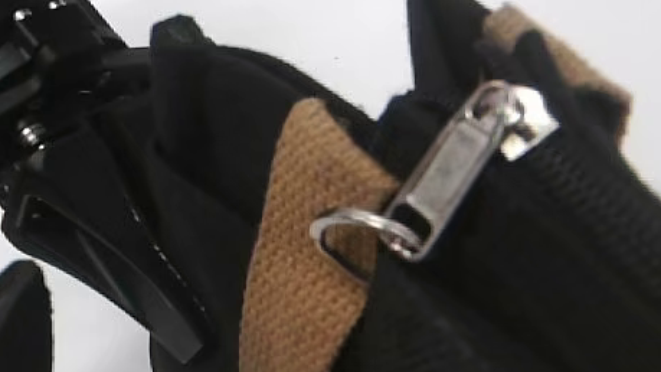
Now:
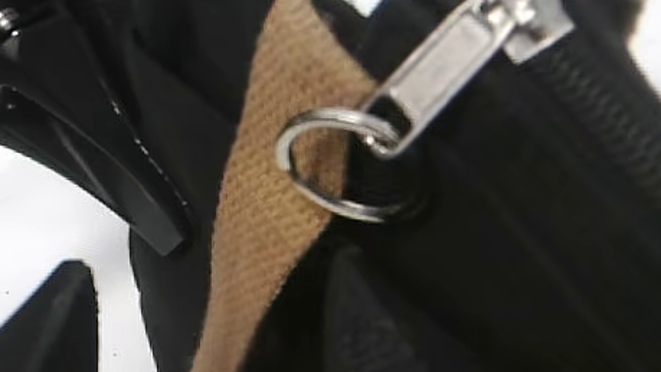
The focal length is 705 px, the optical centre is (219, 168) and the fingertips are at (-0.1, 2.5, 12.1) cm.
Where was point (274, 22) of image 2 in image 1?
[292, 127]
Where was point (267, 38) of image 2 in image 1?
[286, 142]
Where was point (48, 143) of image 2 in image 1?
[70, 251]
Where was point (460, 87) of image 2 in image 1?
[468, 186]
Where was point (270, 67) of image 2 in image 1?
[290, 168]
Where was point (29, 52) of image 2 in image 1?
[54, 165]
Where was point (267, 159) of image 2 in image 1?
[291, 254]
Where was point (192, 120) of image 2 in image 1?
[210, 224]
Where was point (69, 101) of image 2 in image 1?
[91, 210]
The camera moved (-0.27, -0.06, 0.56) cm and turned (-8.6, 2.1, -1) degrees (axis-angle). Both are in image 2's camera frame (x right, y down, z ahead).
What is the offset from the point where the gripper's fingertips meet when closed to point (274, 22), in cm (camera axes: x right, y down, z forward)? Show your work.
Same point in image 1: (292, 127)
Lens distortion: small
With the camera's turn undone = (292, 127) rotated by (8.6, -2.1, 1) degrees = (269, 20)
Parallax in x = 269 - 274 = -5 px, too small to triangulate
Estimated depth ≈ 14.6 cm
Right of the camera = (x - centre x) * depth / focal length = (274 - 219) * 14.6 / 705 = 1.1 cm
Down from the camera = (y - centre y) * depth / focal length = (22 - 168) * 14.6 / 705 = -3.0 cm
From the fingertips = (right, down, depth) - fingertips = (1.1, -3.0, 14.6) - (-0.1, 2.5, 12.1) = (1.2, -5.5, 2.5) cm
Between the fingers? no
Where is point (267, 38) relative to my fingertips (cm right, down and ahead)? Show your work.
Same point in image 1: (286, 142)
Lens distortion: small
With the camera's turn undone = (286, 142) rotated by (8.6, -2.1, 1) degrees = (262, 36)
Parallax in x = 262 - 267 = -5 px, too small to triangulate
Estimated depth ≈ 14.8 cm
Right of the camera = (x - centre x) * depth / focal length = (267 - 219) * 14.8 / 705 = 1.0 cm
Down from the camera = (y - centre y) * depth / focal length = (38 - 168) * 14.8 / 705 = -2.7 cm
From the fingertips = (right, down, depth) - fingertips = (1.0, -2.7, 14.8) - (-0.1, 2.5, 12.1) = (1.1, -5.2, 2.7) cm
Between the fingers? no
